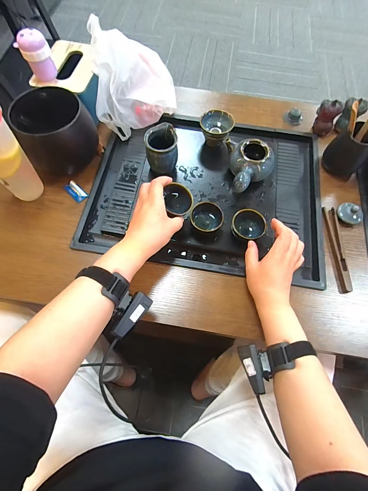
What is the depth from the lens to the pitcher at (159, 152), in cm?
53.4
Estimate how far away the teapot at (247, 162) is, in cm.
54.2
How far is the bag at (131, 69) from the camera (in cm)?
56.1
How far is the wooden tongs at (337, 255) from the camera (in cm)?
49.9
